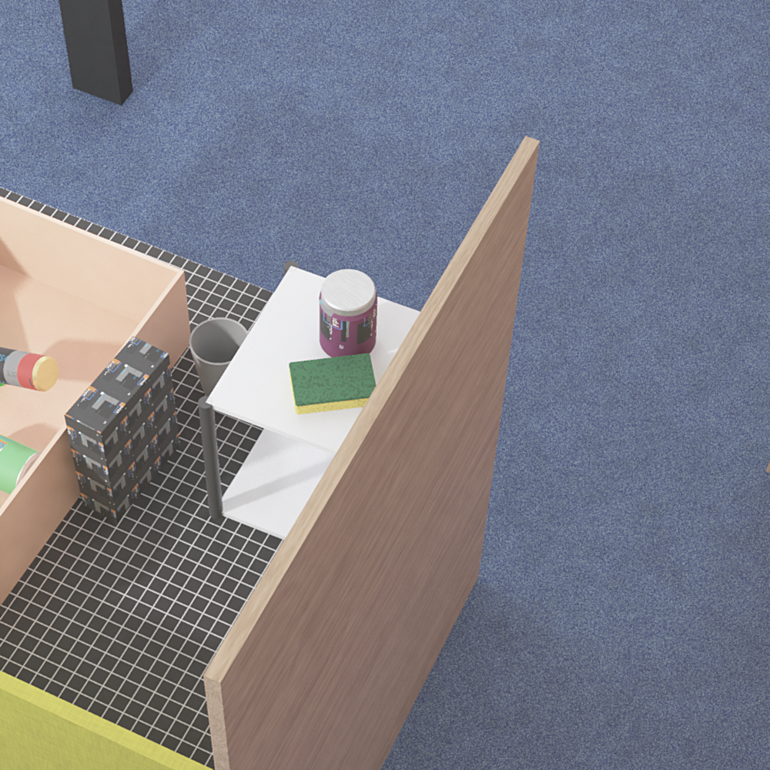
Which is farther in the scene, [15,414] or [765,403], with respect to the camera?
[765,403]

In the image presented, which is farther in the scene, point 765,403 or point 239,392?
point 765,403

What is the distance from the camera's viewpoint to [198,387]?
262.2cm

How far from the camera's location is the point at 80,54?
3779 mm

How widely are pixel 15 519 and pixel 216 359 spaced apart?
445 millimetres

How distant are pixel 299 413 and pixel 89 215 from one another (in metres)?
1.546

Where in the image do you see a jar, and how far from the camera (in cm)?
[347, 313], 223.0 cm

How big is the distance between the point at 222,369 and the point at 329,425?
32.8cm

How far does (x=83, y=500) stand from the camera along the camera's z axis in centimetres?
247.6

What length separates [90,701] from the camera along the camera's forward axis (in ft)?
7.548

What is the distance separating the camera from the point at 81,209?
366.3 centimetres

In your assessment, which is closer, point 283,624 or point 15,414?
point 283,624

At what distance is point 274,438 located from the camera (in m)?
2.558

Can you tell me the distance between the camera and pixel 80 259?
103.74 inches

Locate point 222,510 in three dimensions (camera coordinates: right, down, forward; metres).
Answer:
(-0.236, 0.183, 2.478)

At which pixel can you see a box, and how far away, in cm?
[123, 429], 234.9 cm

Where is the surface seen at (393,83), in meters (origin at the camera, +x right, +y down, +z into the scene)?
(0.019, -0.695, 3.925)

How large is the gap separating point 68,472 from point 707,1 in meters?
2.348

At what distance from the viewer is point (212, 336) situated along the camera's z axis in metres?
2.584
